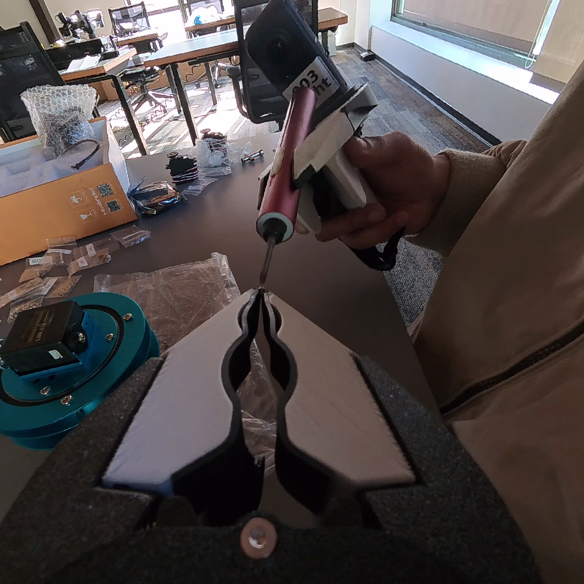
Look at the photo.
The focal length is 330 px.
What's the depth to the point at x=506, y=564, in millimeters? 51 millimeters
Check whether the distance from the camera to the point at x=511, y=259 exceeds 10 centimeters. yep
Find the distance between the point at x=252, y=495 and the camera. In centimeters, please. 19.9 centimeters
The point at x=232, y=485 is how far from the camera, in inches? 7.8 inches
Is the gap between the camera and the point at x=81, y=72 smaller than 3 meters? yep
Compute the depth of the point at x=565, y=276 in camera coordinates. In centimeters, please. 21.6 centimeters
